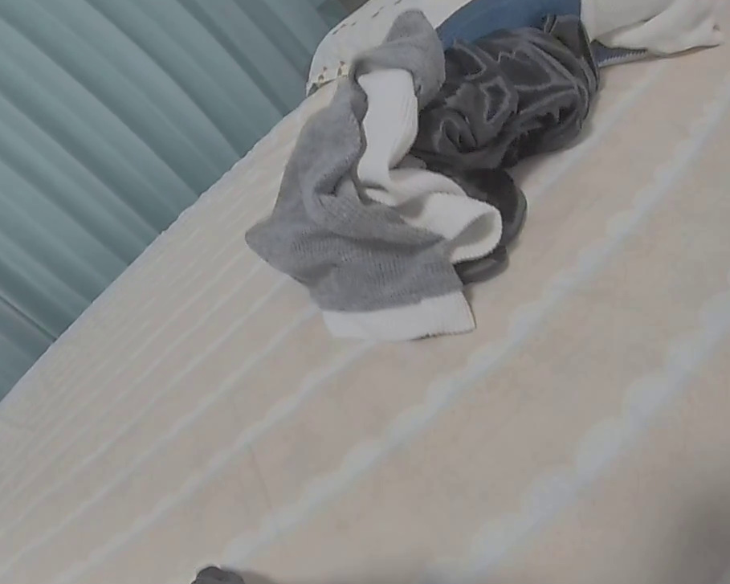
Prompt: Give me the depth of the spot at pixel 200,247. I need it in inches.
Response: 27.7

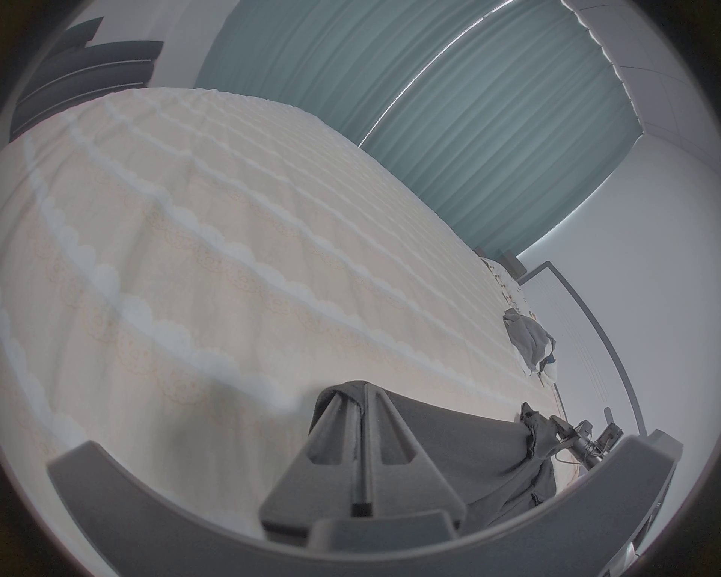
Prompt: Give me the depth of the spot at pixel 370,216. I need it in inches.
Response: 13.5

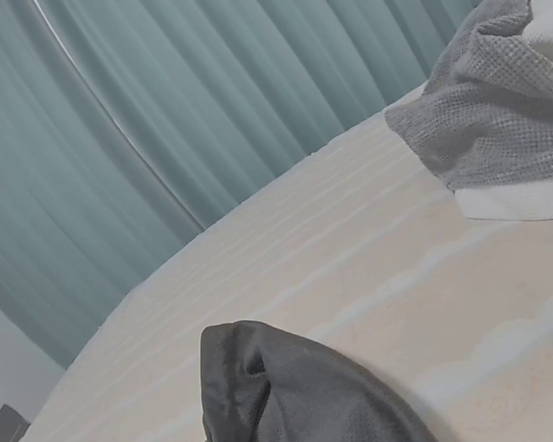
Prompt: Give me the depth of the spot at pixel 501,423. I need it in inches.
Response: 2.8

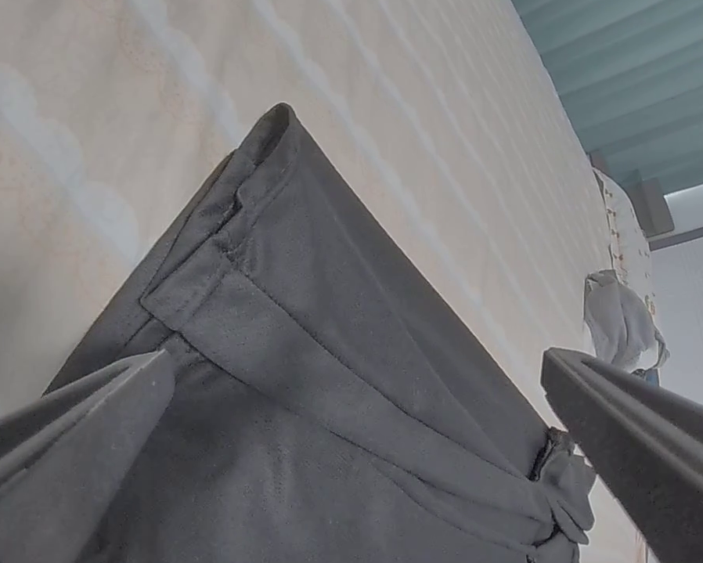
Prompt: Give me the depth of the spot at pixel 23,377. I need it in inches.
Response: 4.2

